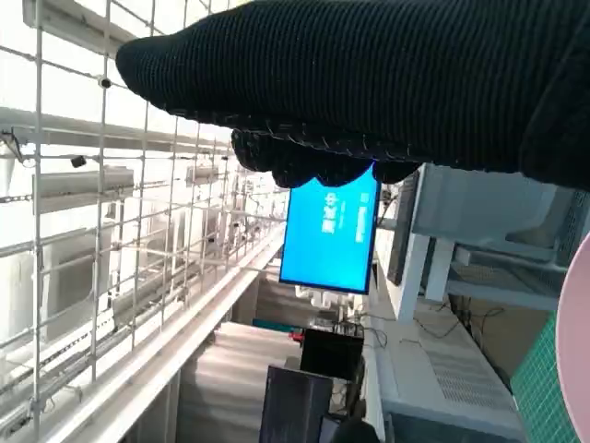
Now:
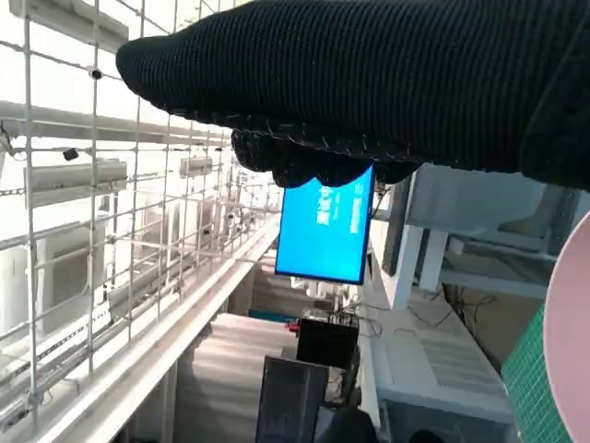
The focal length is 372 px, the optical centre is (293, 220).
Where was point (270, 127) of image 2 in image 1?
on the gripper
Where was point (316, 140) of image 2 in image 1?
on the gripper
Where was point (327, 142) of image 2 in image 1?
on the gripper
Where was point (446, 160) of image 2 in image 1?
on the gripper
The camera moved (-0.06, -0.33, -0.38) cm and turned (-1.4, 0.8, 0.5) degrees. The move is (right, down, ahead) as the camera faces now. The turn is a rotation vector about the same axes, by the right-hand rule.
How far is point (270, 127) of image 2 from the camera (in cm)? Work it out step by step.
Same point in image 1: it moves with the camera, so can't triangulate
Estimated depth ≈ 7.3 cm
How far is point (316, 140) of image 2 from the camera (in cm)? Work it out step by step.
Same point in image 1: it moves with the camera, so can't triangulate
Estimated depth ≈ 7.2 cm
